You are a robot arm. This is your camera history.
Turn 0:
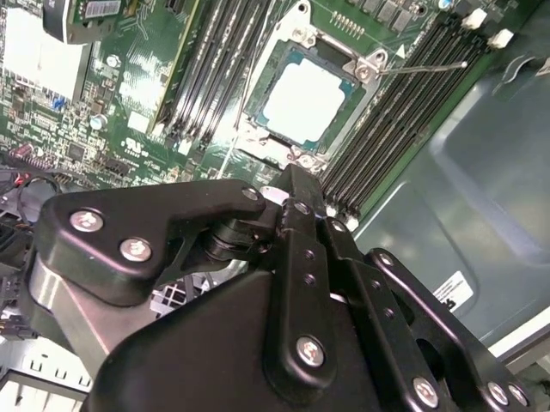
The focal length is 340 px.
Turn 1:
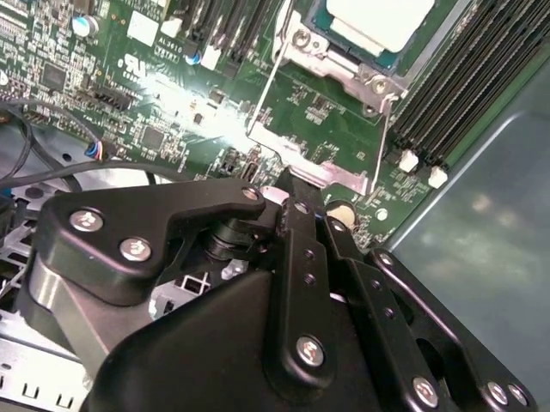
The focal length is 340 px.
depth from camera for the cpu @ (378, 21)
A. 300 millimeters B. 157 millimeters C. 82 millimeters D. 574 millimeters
B
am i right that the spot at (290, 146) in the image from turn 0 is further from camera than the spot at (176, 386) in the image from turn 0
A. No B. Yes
B
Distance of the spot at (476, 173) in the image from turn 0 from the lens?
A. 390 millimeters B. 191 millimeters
B
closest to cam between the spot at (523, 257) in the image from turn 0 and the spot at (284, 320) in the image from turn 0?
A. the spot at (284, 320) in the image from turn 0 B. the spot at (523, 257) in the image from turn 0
A
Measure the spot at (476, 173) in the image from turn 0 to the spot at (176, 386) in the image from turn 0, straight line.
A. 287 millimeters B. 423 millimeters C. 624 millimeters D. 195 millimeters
D
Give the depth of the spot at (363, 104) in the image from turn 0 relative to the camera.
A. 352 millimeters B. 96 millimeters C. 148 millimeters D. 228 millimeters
D
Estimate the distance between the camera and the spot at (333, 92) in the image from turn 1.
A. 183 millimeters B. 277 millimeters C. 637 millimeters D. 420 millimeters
A
